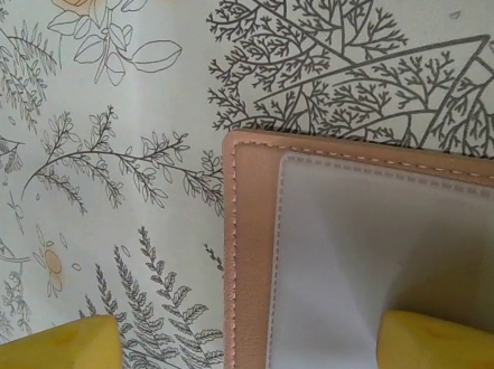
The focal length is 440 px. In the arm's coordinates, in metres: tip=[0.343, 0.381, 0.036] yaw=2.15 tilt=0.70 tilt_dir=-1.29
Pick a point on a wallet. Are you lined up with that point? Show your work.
Wallet: pixel (346, 230)
Where the gripper would land if lowered straight down: (297, 298)
Gap right in the image ~ 0.011 m
Gap up in the image ~ 0.021 m
Image right, in the arm's axes = (cos(yaw), sin(yaw)) = (cos(2.15), sin(2.15)) = (-0.547, 0.837)
Image up, in the arm's axes = (-sin(yaw), cos(yaw)) = (-0.837, -0.547)
Move = gap right * image right + gap up * image up = 0.011 * (-0.547, 0.837) + 0.021 * (-0.837, -0.547) = (-0.024, -0.002) m
Target = tip + move = (0.343, 0.381) + (-0.024, -0.002) = (0.319, 0.379) m
Length of the move = sqrt((-0.024)**2 + (-0.002)**2) = 0.024 m
Lined up (within 0.02 m)? 0.024 >= 0.02, so no
